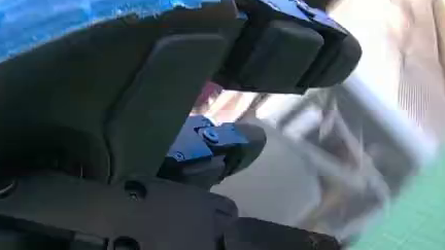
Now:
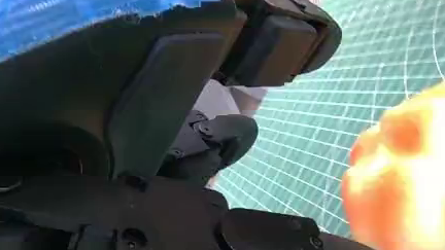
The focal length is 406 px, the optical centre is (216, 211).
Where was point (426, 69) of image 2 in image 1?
out of view
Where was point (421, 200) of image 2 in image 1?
out of view
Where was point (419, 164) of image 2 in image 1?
out of view
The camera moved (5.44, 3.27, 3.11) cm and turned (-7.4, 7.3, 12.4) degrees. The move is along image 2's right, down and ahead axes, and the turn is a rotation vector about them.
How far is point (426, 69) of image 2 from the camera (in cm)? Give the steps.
Same point in image 1: out of view, so can't triangulate
Depth by eye ≈ 21.9 cm
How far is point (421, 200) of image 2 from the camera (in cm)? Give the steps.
Same point in image 1: out of view, so can't triangulate
Depth by eye ≈ 13.2 cm
